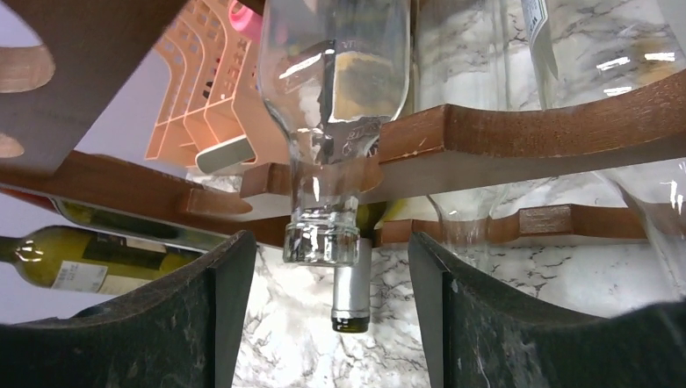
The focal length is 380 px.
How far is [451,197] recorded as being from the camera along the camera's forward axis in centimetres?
23.0

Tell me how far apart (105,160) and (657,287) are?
1.022ft

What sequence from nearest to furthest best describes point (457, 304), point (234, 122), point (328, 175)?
point (457, 304) < point (328, 175) < point (234, 122)

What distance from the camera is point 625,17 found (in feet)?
0.720

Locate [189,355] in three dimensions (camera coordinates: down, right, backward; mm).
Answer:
(36, -34, -84)

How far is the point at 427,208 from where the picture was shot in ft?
0.880

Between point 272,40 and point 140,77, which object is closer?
point 272,40

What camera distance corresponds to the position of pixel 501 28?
0.289 meters

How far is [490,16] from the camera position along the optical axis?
300mm

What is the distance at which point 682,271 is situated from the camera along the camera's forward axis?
0.170 m

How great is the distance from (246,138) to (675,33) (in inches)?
14.96

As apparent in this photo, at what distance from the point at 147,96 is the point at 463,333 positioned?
0.798 metres

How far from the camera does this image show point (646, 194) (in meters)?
0.169

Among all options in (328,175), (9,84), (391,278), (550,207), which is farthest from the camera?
(391,278)

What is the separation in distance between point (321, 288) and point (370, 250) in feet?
0.309

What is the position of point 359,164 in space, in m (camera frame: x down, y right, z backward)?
(-0.011, 0.006, -0.146)

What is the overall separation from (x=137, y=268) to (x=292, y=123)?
1.408 feet

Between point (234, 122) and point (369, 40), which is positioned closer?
point (369, 40)

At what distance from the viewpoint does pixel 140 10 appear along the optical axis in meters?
0.073

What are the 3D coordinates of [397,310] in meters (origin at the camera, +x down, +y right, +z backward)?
(0.089, 0.042, -0.291)

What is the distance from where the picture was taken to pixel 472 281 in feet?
0.304

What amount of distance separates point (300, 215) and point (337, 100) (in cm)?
4.7

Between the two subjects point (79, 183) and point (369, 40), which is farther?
point (79, 183)
